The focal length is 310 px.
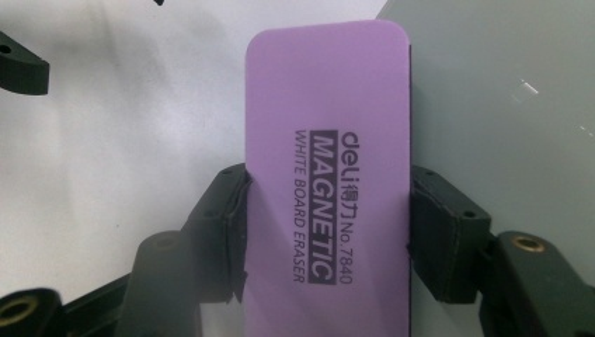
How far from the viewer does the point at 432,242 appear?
71 mm

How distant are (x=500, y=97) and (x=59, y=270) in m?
0.176

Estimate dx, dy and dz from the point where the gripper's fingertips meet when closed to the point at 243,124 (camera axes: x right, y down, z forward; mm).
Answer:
(-42, -34, 78)

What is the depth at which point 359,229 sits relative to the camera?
7.7 centimetres

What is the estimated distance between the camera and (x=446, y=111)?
98mm

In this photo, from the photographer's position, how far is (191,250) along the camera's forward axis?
6.2cm

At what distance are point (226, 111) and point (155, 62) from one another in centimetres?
6.9

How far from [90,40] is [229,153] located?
0.144 meters

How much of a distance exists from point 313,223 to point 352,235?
10mm

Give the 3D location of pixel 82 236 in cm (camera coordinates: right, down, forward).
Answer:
(-9.7, 3.1, 13.7)

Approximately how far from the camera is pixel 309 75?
8.1cm

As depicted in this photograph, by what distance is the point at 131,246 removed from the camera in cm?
13.7

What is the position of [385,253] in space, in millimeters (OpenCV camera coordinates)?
(22, 21, 76)

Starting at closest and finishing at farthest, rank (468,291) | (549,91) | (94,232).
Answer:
1. (468,291)
2. (549,91)
3. (94,232)

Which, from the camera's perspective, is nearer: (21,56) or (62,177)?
(21,56)

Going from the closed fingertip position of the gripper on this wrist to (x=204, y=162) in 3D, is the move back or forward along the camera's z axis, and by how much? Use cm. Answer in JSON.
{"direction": "forward", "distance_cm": 5.7}

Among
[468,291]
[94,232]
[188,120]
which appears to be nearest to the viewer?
[468,291]

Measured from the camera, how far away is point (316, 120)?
0.081m

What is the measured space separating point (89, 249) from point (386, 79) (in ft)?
0.462

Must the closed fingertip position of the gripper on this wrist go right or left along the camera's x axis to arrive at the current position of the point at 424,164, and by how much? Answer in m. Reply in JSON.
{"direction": "right", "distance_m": 0.035}

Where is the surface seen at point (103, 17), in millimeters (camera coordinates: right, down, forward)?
(-150, -117, 235)

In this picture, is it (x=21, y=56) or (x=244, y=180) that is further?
(x=21, y=56)

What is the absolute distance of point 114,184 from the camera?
0.154 metres

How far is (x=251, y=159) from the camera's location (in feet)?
0.277

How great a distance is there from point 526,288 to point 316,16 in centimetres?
28.3

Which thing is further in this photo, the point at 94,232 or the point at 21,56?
the point at 94,232

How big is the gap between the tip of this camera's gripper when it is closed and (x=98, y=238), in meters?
0.105
